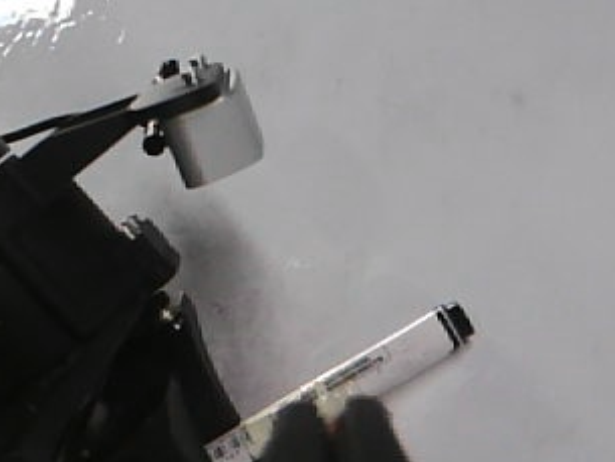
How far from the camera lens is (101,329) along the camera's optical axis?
27.0cm

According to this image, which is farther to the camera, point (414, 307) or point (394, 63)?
point (394, 63)

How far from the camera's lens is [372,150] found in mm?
381

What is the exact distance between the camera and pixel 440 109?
0.374 metres

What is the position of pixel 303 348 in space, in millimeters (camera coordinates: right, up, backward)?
(-1, -42, -360)

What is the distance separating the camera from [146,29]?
1.548 ft

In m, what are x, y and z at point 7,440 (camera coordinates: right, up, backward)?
(-0.074, -0.051, -0.248)

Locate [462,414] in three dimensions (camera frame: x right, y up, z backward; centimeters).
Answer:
(5.0, -5.9, -32.1)

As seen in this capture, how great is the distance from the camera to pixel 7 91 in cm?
50.0

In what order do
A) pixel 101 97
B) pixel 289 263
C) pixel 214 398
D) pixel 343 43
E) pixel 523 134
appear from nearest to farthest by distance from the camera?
1. pixel 214 398
2. pixel 523 134
3. pixel 289 263
4. pixel 343 43
5. pixel 101 97

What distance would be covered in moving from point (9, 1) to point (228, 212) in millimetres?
216

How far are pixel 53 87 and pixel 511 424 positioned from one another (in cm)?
28.7

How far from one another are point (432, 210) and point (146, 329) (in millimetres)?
113

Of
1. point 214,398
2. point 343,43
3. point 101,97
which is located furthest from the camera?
point 101,97

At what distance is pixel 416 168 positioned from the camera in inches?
14.50

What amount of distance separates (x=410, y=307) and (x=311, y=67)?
121mm

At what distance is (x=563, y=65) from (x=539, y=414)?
12.8cm

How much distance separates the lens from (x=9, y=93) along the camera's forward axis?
499mm

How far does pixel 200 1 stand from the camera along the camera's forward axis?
0.462 metres

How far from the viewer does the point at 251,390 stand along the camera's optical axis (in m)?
0.363

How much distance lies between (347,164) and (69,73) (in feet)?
0.567

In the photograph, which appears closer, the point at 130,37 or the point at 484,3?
the point at 484,3

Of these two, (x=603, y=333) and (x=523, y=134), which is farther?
(x=523, y=134)
